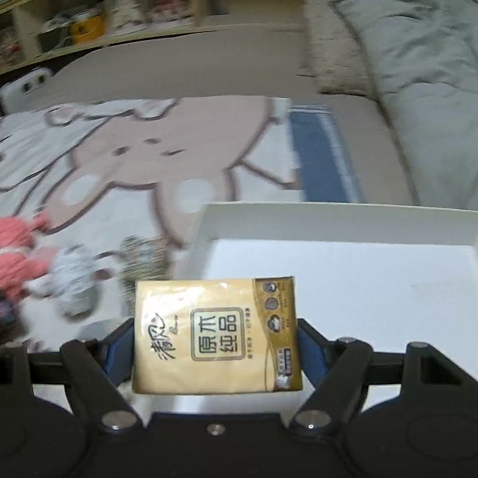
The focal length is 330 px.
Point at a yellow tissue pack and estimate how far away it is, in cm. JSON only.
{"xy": [205, 336], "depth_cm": 12.5}
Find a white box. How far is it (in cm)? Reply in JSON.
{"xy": [388, 276], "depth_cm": 29.4}
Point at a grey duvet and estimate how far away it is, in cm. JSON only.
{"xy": [469, 73], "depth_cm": 37.8}
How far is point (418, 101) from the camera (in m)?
0.41
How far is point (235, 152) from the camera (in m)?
0.45
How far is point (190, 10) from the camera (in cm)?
91.8
